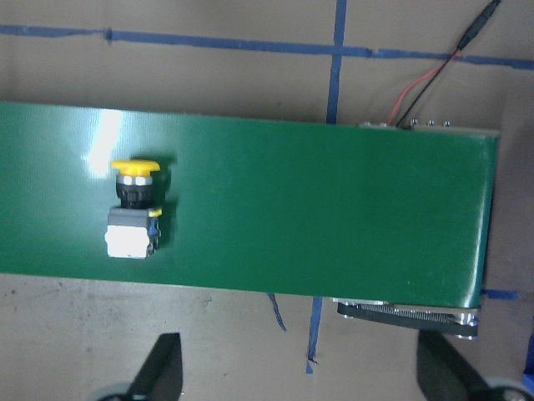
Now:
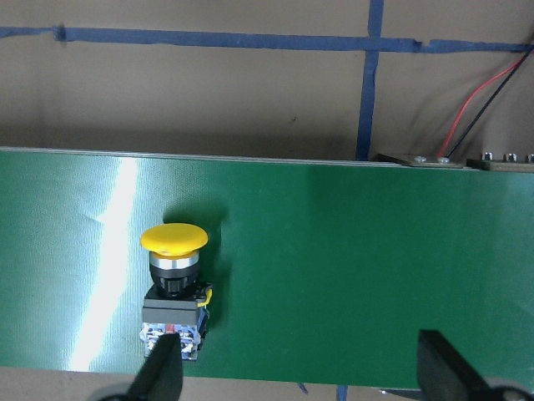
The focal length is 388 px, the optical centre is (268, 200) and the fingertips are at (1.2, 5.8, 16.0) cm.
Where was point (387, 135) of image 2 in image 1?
[348, 118]
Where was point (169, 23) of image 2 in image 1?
[190, 31]
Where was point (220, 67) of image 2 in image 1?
[225, 62]
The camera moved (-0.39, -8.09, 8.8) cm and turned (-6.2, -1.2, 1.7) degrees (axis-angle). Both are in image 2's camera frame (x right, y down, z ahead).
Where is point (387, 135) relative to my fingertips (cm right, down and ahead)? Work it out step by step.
In image 1: (348, 118)
Lens distortion: small
Corrected for the turn = (348, 118) rotated by (6.2, 1.2, -1.7) degrees = (356, 70)
Disparity in y = 70 - 135 = -65 px
Pixels from centre = 70 - 200 = -130 px
Depth = (focal length × move down - pixels from centre × move ahead) / disparity = (388 × (-8.09) - (-130) × 8.8) / (-65) = (-3138.92 - (-1144)) / (-65) = -1994.92 / (-65) = 30.7 cm
Right of the camera = (x - centre x) × depth / focal length = (387 - 268) × 30.7 / 388 = 9.4 cm
Down from the camera = (y - centre y) × depth / focal length = (135 - 200) × 30.7 / 388 = -5.1 cm
From the fingertips = (right, down, depth) - fingertips = (9.4, -5.1, 30.7) - (1.2, 5.8, 16.0) = (8.2, -10.9, 14.7) cm
Between the fingers? no
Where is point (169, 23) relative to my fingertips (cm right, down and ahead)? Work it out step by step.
In image 1: (190, 31)
Lens distortion: small
Corrected for the turn = (190, 31) rotated by (6.2, 1.2, -1.7) degrees = (188, -18)
Disparity in y = -18 - 23 = -41 px
Pixels from centre = -18 - 200 = -218 px
Depth = (focal length × move down - pixels from centre × move ahead) / disparity = (388 × (-8.09) - (-218) × 8.8) / (-41) = (-3138.92 - (-1918.4)) / (-41) = -1220.52 / (-41) = 29.8 cm
Right of the camera = (x - centre x) × depth / focal length = (169 - 268) × 29.8 / 388 = -7.6 cm
Down from the camera = (y - centre y) × depth / focal length = (23 - 200) × 29.8 / 388 = -13.6 cm
From the fingertips = (right, down, depth) - fingertips = (-7.6, -13.6, 29.8) - (1.2, 5.8, 16.0) = (-8.8, -19.4, 13.8) cm
Between the fingers? no
